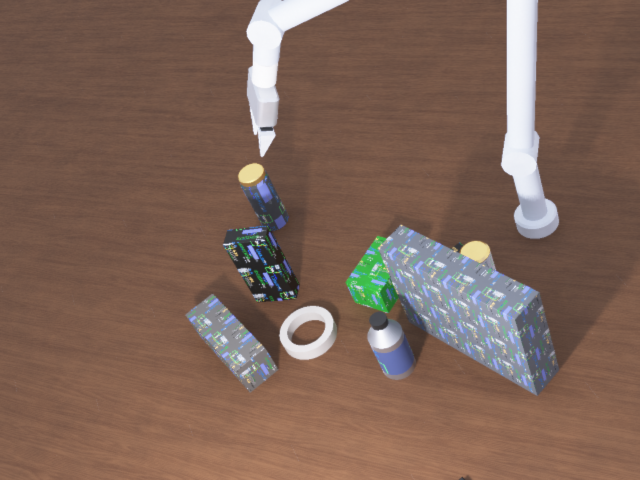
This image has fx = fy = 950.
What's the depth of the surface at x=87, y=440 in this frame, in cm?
178 cm.
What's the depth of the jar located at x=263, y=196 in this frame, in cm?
193 cm.
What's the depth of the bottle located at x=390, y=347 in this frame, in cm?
158 cm.
